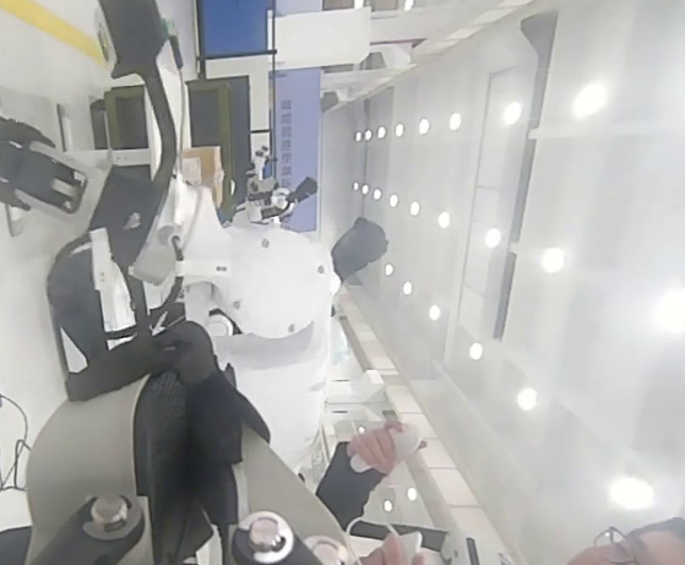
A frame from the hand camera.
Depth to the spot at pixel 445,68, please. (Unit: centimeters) 715.0 cm
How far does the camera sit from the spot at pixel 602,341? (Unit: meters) 5.212 m
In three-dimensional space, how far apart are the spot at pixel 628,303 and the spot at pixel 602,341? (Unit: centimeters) 35.1 cm
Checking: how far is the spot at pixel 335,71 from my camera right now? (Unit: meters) 6.757 m
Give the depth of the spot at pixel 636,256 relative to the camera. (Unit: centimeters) 510.4 cm
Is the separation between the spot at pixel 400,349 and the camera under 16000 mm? yep
